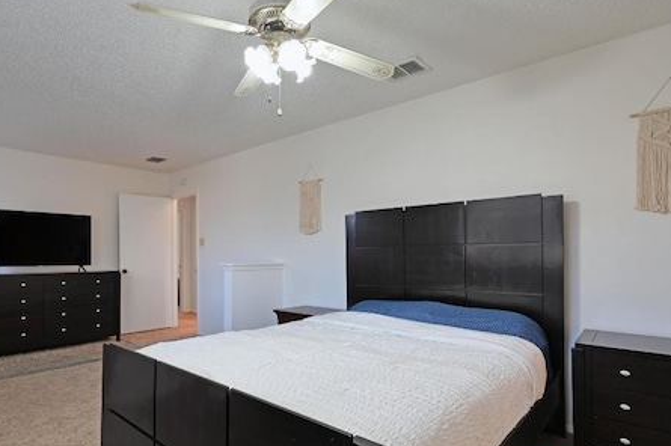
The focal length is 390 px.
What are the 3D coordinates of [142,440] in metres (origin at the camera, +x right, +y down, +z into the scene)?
(-0.86, 0.97, 1.58)

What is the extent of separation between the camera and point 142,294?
5.50m

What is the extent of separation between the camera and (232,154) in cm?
508

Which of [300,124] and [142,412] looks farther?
[300,124]

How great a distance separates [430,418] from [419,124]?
8.95 feet

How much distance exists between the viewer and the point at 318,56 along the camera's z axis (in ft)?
6.19

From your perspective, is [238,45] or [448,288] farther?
[448,288]

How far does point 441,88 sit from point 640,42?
1.19 meters

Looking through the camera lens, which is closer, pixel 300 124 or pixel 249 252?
pixel 300 124

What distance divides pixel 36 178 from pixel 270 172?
9.88 ft

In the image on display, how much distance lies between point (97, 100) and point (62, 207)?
8.15 ft

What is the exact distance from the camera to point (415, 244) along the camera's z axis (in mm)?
3255

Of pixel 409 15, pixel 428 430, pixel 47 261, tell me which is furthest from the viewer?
pixel 47 261

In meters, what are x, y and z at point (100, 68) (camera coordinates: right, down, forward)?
(-1.65, -1.07, 2.65)

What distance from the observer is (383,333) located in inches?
97.8

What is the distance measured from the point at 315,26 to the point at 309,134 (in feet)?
6.42

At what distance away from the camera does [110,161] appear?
17.2 feet

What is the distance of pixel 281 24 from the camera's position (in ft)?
5.62

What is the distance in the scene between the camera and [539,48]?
109 inches

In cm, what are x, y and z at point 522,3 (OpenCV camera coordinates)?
(96, -114, 227)

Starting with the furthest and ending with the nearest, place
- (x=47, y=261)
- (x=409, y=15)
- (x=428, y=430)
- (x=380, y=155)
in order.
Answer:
(x=47, y=261) → (x=380, y=155) → (x=409, y=15) → (x=428, y=430)

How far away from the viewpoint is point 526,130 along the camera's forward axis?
2.99 meters

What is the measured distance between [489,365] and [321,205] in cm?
259
